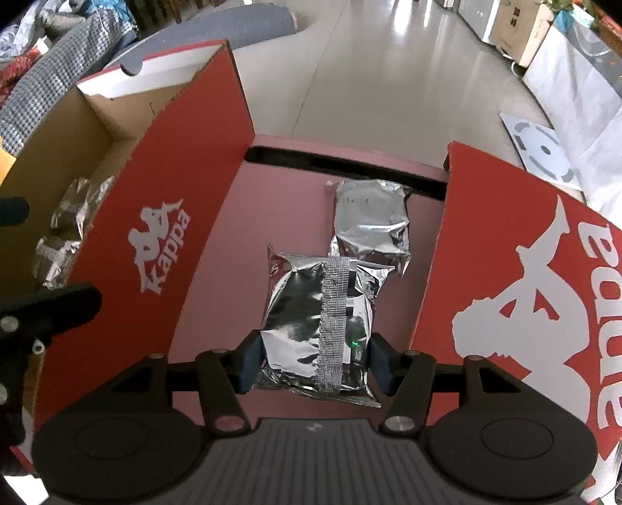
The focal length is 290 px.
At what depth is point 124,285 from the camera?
0.147 metres

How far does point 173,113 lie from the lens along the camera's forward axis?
0.495 ft

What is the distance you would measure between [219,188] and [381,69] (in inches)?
32.39

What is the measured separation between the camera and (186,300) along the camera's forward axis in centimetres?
21.6

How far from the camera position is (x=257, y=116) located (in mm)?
675

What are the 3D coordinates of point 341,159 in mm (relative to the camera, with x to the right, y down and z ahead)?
(27, -105, 261)

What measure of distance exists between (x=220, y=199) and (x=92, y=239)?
139mm

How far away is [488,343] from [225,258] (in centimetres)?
20.3

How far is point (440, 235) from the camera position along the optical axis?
179mm

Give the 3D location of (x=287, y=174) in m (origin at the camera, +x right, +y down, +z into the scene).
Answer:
(-0.024, -0.088, 0.259)

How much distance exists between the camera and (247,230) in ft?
0.778

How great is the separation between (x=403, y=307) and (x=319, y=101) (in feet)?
2.222

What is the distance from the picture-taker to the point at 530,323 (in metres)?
0.153

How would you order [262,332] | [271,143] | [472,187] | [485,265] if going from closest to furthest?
[262,332] → [485,265] → [472,187] → [271,143]

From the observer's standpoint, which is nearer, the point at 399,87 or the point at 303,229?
the point at 303,229

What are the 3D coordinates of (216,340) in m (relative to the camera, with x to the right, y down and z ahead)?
(-0.072, 0.053, 0.202)

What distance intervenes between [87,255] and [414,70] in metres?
1.012

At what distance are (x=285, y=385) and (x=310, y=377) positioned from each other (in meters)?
0.013

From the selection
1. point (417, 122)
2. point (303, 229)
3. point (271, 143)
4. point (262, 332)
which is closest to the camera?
point (262, 332)

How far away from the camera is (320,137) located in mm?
631

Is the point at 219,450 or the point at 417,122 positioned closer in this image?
the point at 219,450

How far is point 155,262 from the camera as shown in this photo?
0.575ft

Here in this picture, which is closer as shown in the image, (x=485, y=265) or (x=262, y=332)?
(x=262, y=332)
